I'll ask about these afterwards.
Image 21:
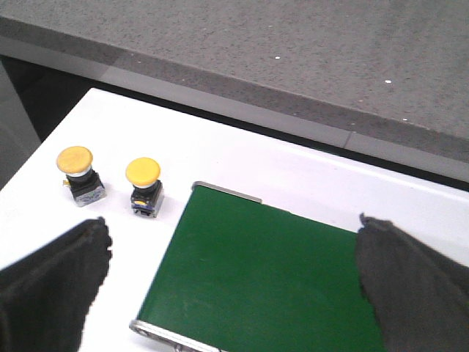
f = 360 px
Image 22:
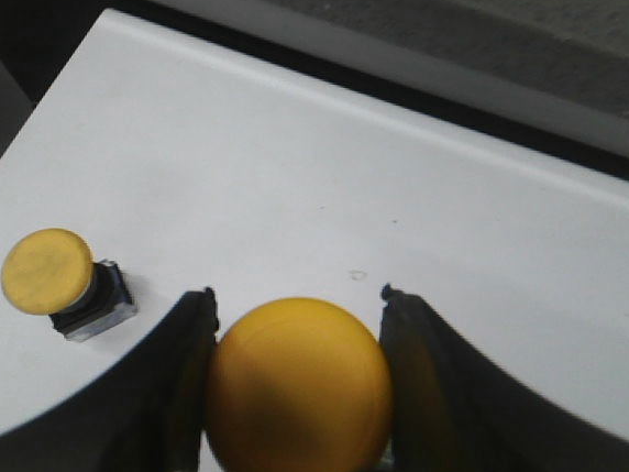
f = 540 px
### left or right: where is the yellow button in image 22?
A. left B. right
A

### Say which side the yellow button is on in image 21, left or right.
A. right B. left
B

